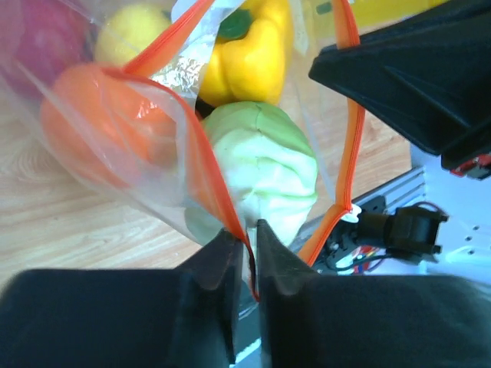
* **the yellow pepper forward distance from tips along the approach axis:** 77 mm.
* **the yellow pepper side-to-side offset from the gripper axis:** 3 mm to the left.
